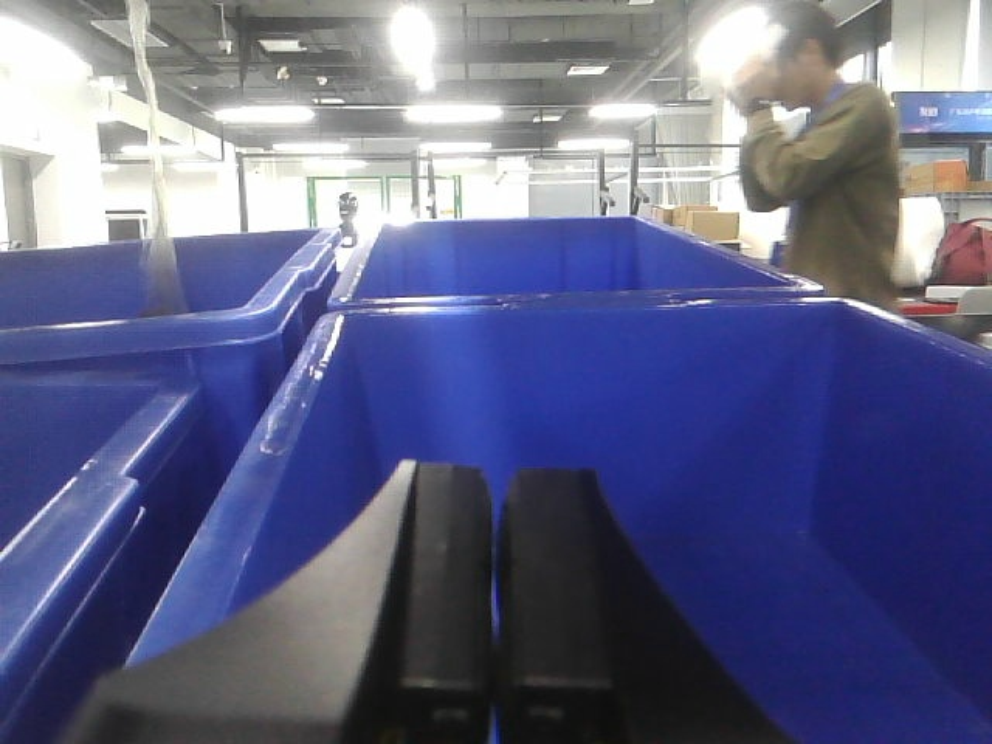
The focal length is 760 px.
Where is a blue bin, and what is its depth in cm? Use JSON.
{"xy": [473, 262], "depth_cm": 98.7}
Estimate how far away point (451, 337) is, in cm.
50.8
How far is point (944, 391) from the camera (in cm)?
40.0
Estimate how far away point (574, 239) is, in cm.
98.4
